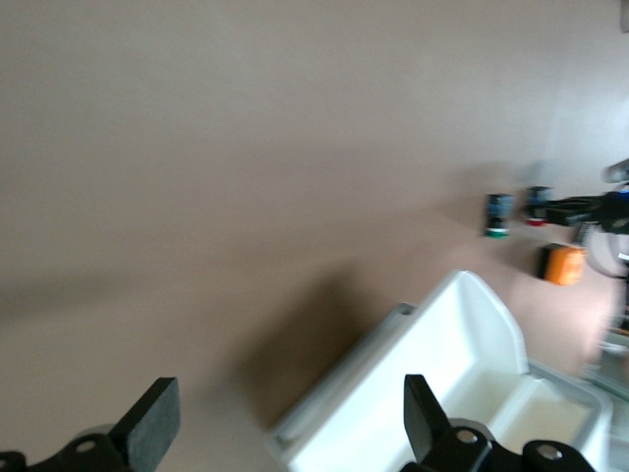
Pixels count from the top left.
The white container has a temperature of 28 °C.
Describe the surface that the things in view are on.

They are on a plain, smooth, beige or light brown surface.

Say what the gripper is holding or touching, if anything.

The gripper doesn't appear to be holding anything, as its black fingers are apart with nothing gripped between them.

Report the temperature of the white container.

The white container's temperature is 28 °C.

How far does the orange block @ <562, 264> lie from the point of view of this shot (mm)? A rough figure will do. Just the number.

787

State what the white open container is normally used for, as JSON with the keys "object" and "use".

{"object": "white open container", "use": "holding or storing items"}

